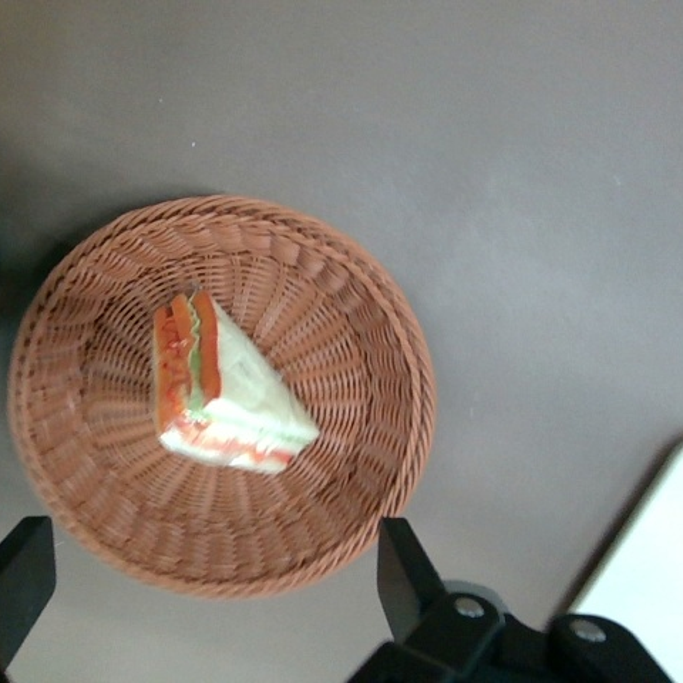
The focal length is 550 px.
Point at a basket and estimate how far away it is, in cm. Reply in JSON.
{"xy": [372, 315], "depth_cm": 37.3}
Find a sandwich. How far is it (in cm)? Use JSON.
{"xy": [222, 386], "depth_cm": 30.2}
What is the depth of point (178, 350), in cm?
34.3
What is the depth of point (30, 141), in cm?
38.2
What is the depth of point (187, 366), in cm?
32.3
